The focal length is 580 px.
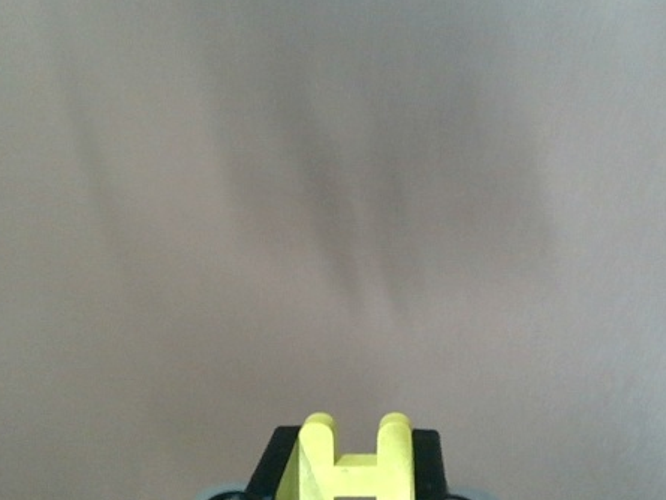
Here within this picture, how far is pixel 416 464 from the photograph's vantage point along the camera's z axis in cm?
13.7

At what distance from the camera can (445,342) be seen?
25.9 centimetres

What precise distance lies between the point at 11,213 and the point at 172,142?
0.373 ft

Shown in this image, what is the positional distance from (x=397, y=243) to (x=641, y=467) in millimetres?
143

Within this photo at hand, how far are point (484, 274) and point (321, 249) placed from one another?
0.254ft

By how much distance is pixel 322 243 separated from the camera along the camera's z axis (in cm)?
27.6

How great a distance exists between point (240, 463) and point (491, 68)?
0.230 m

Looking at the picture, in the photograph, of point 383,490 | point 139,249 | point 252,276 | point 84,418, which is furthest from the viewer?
point 84,418

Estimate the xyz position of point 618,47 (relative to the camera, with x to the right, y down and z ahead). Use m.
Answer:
(0.114, -0.081, 0.221)

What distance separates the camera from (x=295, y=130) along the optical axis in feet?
0.906

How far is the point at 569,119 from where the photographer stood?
0.230 meters

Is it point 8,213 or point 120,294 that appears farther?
point 8,213

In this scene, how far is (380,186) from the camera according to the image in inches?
10.36

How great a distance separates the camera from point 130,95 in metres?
0.308

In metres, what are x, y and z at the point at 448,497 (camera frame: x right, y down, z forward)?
(0.024, 0.052, 0.118)

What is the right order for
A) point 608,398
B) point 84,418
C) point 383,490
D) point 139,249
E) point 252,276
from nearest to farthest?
1. point 383,490
2. point 608,398
3. point 252,276
4. point 139,249
5. point 84,418

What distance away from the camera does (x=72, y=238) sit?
330 millimetres

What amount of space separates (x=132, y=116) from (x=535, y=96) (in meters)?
0.200

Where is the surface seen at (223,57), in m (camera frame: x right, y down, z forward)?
(-0.052, -0.092, 0.286)

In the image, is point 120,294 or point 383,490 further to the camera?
point 120,294

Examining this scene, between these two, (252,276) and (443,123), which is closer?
(443,123)

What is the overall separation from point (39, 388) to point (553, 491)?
28.7 cm

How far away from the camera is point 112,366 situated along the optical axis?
0.329m
